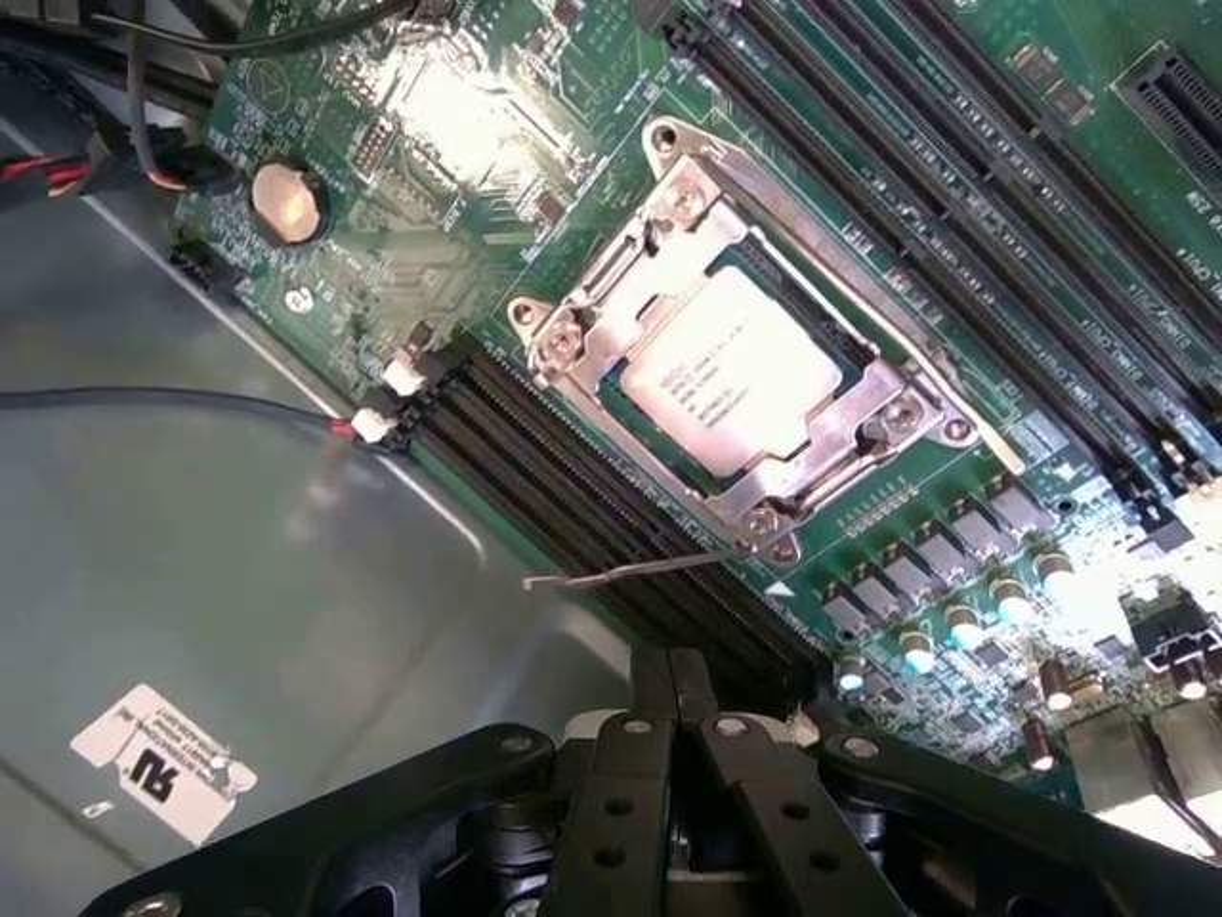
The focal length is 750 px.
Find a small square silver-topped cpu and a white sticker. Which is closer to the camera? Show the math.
Small square silver-topped cpu: pixel (736, 373), depth ≈ 18.0 cm
White sticker: pixel (161, 765), depth ≈ 14.4 cm
Compare the depths: 14.4 < 18.0
Answer: white sticker
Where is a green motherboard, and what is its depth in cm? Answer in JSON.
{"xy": [442, 113], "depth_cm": 18.0}
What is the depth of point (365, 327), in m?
0.216
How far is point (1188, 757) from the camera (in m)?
0.183
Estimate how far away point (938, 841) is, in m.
0.091
